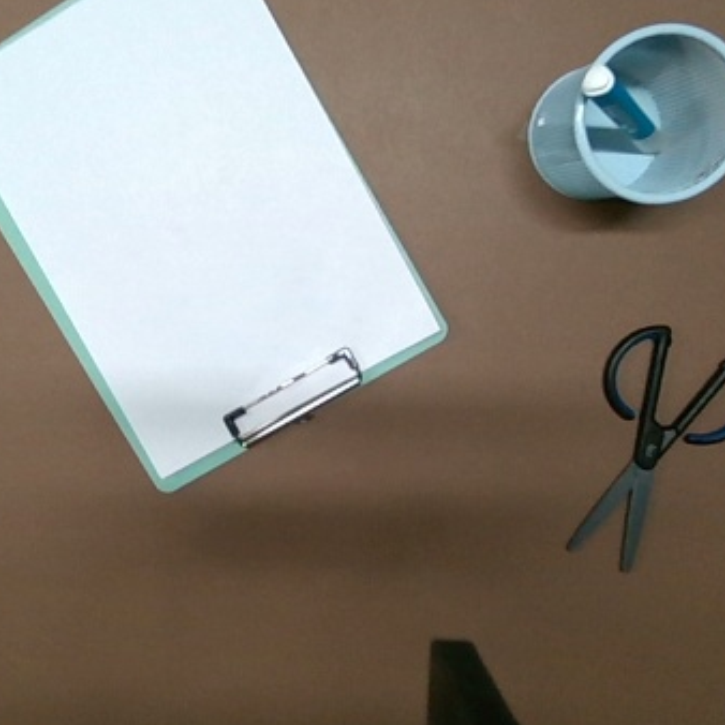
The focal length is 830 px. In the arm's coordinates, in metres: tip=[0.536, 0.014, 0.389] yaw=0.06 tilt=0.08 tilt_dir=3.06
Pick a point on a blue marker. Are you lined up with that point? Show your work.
Blue marker: at (623, 101)
Going straight down, the gripper lands at: (269, 385)
Gap right in the image ≈ 0.188 m
Gap up in the image ≈ 0.162 m
Image right, in the arm's axes = (cos(yaw), sin(yaw)) = (cos(0.06), sin(0.06)) = (0.998, 0.060)
Image up, in the arm's axes = (-sin(yaw), cos(yaw)) = (-0.060, 0.998)
Move = gap right × image right + gap up × image up = 0.188 × (0.998, 0.060) + 0.162 × (-0.060, 0.998) = (0.178, 0.173) m
Target = tip + move = (0.536, 0.014) + (0.178, 0.173) = (0.714, 0.187) m
Distance to move = √(0.178² + 0.173²) = 0.248 m
Lined up (within 0.02 m)? 0.248 ≥ 0.02, so no
